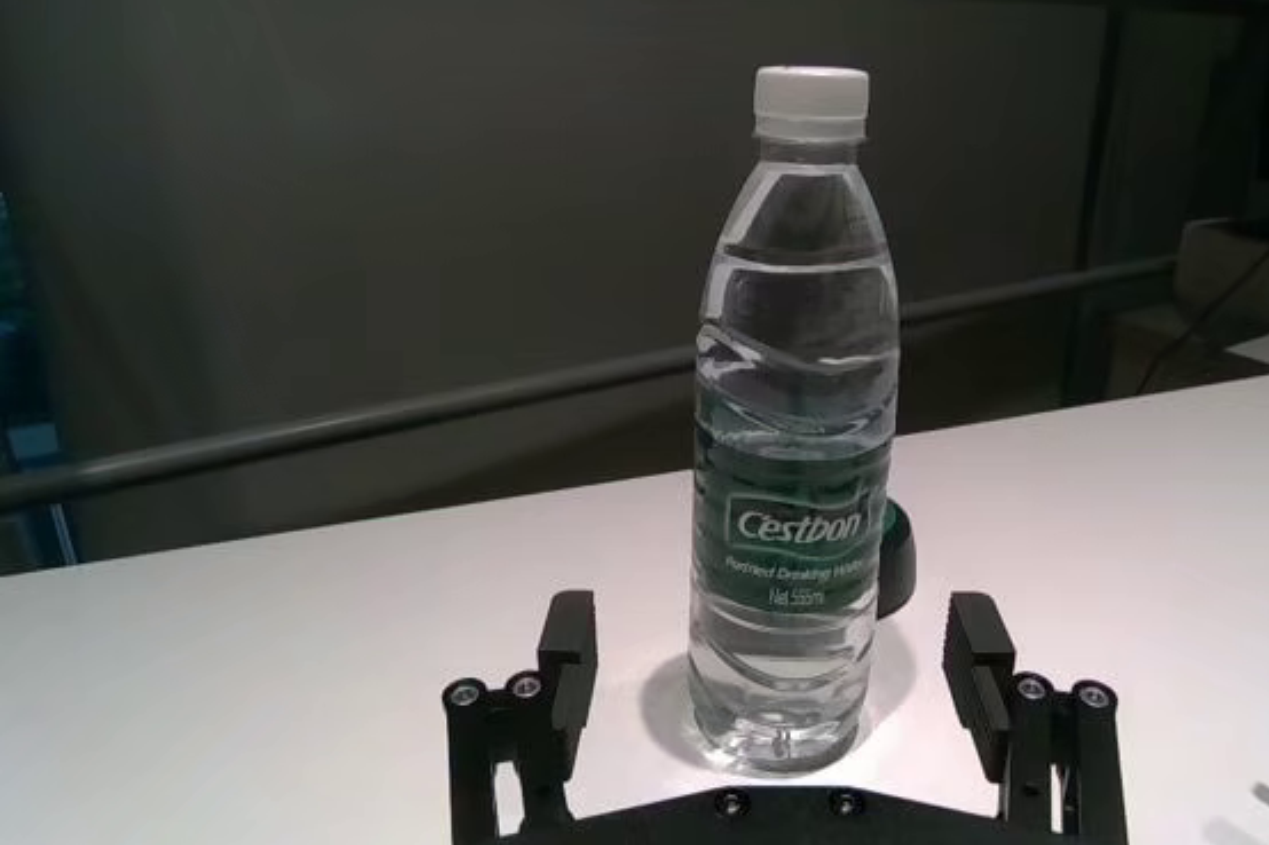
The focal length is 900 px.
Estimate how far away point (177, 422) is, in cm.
78.8
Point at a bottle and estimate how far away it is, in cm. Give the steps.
Location: (802, 319)
Opposite edges: (698, 414), (895, 424)
Size in the image = √((895 - 698)² + (424 - 414)²) = 197 px
Real size ≈ 6.1 cm
Depth = focal length · real size / size in the image = 900 · 6.1 / 197 = 27.9 cm
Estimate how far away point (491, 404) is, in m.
0.757
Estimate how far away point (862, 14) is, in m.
1.026
